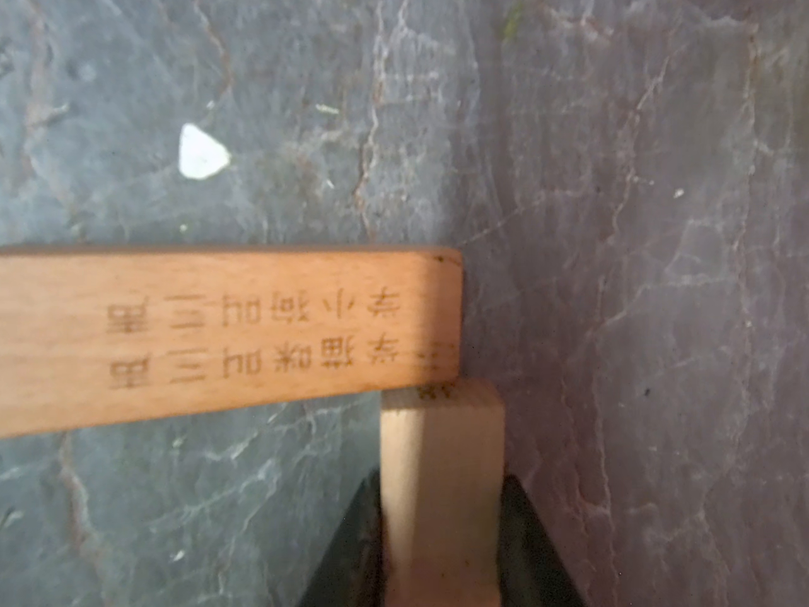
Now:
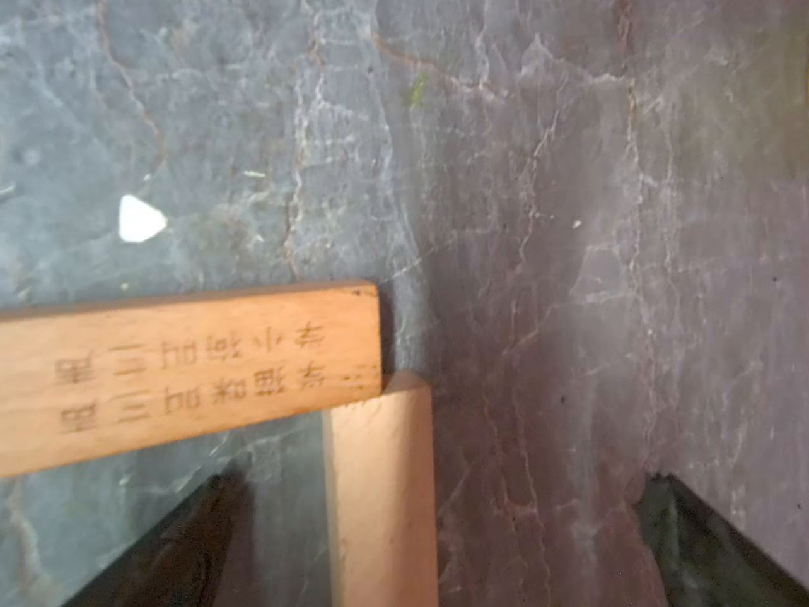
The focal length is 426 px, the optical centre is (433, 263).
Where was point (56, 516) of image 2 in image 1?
[107, 474]
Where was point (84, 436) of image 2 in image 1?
[134, 394]
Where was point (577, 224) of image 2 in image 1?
[679, 193]
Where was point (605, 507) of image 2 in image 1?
[683, 514]
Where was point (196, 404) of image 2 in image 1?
[256, 370]
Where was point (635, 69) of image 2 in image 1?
[759, 13]
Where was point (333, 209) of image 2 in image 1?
[411, 156]
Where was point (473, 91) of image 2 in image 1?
[574, 27]
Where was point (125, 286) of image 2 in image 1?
[183, 228]
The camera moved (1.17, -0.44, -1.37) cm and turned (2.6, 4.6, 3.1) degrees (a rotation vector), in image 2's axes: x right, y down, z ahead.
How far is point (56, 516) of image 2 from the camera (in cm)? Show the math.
In image 1: (107, 474)
Lens distortion: small, but non-square pixels can throw off triangulation
Estimated depth ~ 8.5 cm
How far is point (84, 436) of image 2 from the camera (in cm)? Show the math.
In image 1: (134, 394)
Lens distortion: small, but non-square pixels can throw off triangulation
Estimated depth ~ 7.5 cm
